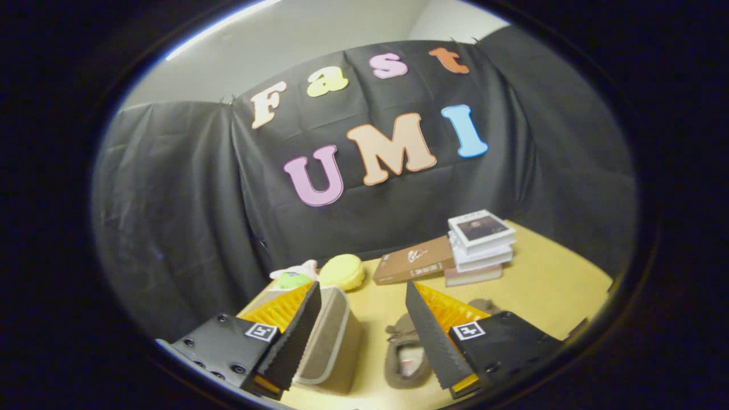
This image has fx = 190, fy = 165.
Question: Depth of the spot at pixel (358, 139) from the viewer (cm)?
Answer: 81 cm.

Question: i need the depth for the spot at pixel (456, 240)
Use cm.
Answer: 58 cm.

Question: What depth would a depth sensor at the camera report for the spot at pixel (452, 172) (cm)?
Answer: 81 cm.

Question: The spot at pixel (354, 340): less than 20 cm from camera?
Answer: No.

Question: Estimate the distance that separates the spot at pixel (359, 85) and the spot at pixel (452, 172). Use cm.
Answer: 69 cm.

